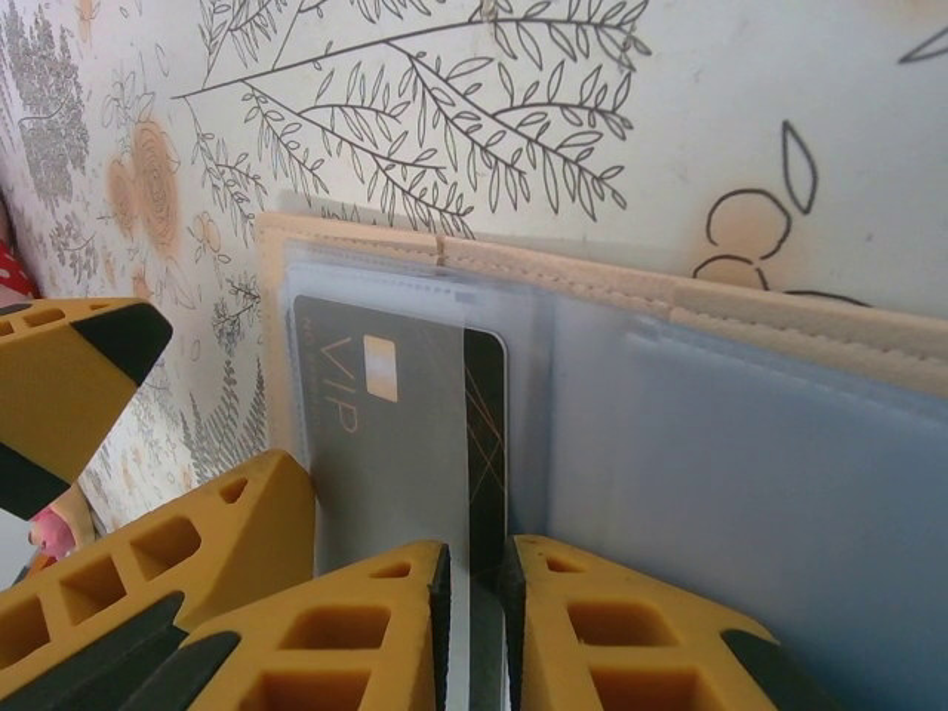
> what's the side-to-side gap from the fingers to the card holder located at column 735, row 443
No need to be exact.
Right 0.03 meters
